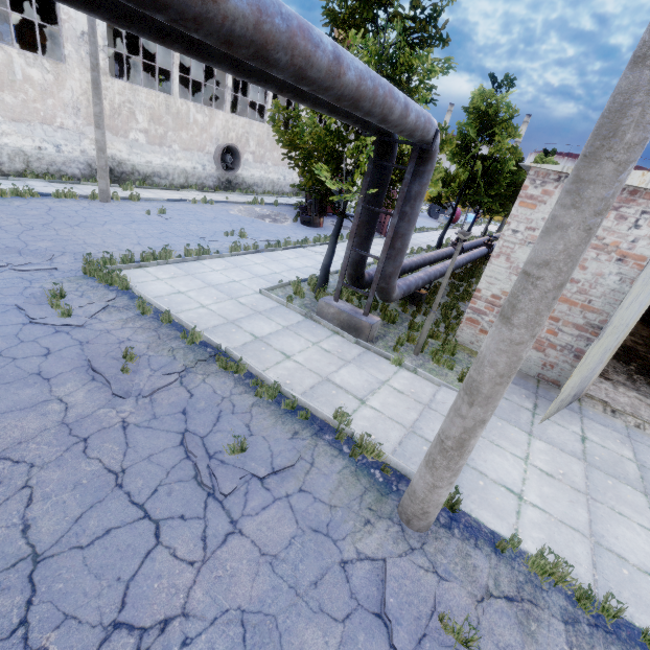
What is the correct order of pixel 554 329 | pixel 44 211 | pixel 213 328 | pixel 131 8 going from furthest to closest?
pixel 44 211 → pixel 554 329 → pixel 213 328 → pixel 131 8

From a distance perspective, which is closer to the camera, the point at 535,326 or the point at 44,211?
the point at 535,326

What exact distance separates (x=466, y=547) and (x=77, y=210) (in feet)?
56.8

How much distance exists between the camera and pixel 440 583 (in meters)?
3.97

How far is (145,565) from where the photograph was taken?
3.48m

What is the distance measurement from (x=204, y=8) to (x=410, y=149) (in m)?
7.97

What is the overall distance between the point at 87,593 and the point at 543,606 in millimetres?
5067

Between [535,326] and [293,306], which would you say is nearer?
[535,326]

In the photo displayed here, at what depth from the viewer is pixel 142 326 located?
7.41 m

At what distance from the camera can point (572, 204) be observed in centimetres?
277

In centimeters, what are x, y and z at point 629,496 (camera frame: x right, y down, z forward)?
(546, 309, 603)

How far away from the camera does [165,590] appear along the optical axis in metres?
3.33

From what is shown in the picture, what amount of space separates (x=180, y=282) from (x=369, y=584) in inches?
347

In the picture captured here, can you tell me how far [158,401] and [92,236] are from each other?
362 inches

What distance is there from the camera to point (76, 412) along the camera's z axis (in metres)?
5.00

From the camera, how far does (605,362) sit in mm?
8171

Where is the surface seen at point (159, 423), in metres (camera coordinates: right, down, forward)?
(-2.58, 1.54, 5.15)

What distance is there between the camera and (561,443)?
275 inches

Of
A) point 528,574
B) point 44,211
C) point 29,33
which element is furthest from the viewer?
point 29,33

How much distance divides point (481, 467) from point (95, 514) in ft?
18.9

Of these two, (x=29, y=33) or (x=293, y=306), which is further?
(x=29, y=33)

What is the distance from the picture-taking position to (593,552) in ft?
15.9

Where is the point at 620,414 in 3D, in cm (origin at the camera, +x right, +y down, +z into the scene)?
(746, 226, 851)
